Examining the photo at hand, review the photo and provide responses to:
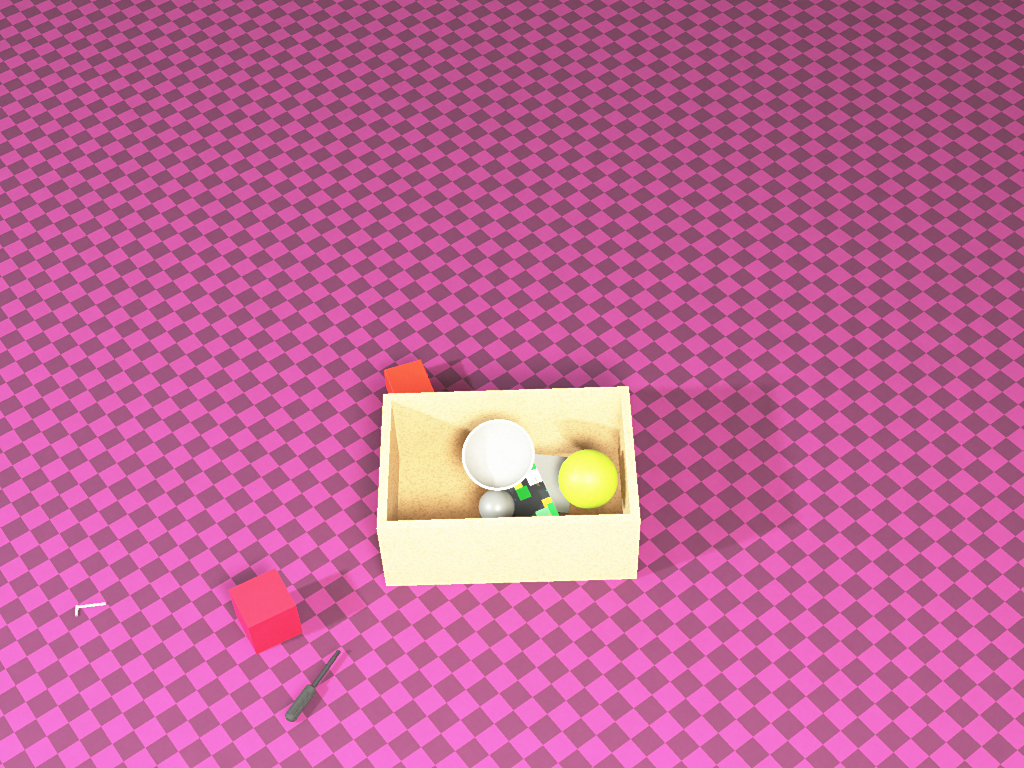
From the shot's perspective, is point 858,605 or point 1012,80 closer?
point 858,605

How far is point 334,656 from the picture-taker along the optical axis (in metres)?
1.741

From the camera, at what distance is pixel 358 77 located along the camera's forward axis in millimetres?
2436

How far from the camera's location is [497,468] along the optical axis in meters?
1.814

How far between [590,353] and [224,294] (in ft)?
1.726

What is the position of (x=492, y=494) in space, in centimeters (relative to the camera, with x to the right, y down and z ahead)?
(-2.3, 13.0, 178.0)

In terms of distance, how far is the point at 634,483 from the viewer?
1.752m

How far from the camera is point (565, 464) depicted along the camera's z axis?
1793mm

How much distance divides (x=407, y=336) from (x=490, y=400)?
0.877 ft

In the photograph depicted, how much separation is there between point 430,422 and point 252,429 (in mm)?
256

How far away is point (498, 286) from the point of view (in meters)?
2.128

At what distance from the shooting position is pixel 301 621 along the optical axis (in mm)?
1784

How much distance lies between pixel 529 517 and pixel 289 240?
687 mm

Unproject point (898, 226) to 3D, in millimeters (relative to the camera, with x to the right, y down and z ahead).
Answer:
(558, -227, 2183)

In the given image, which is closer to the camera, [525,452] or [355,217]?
[525,452]

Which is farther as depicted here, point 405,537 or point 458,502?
point 458,502

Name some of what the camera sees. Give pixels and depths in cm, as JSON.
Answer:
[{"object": "bowl", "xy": [498, 454], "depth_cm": 181.8}, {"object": "screwdriver", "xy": [308, 692], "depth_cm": 170.7}]

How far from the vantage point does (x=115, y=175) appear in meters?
2.300
